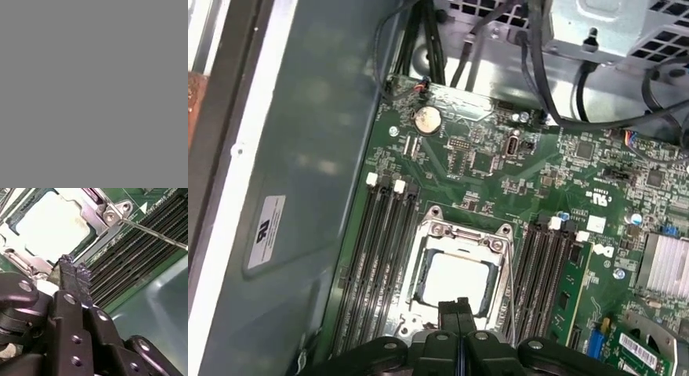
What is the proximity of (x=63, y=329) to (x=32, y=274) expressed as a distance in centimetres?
14.7

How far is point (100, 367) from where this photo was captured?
10.2 centimetres

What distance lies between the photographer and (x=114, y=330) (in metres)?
0.12

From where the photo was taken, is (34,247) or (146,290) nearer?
(34,247)

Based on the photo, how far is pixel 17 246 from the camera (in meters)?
0.22

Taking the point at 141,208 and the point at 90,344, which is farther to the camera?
the point at 141,208

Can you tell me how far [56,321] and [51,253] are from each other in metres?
0.13

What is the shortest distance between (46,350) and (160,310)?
0.15 meters

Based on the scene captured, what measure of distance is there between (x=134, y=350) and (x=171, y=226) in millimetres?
143

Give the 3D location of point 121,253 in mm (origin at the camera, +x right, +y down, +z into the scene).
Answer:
(20, -22, 239)

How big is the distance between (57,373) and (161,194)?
181 mm

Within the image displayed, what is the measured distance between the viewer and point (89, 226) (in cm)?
22.1

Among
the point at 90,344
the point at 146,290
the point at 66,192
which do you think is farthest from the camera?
the point at 146,290

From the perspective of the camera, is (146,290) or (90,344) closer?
(90,344)

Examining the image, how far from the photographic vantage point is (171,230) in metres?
0.24

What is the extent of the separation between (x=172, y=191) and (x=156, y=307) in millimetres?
84

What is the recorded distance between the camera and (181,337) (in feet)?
0.66

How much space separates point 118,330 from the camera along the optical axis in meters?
0.25

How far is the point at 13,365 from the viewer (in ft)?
0.25

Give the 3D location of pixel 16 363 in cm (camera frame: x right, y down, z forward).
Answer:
(-2.1, 2.2, 7.8)

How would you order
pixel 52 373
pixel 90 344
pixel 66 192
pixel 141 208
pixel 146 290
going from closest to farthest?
pixel 52 373 < pixel 90 344 < pixel 66 192 < pixel 141 208 < pixel 146 290

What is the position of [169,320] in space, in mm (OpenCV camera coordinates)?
(52, 27, 220)

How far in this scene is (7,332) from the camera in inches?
4.07
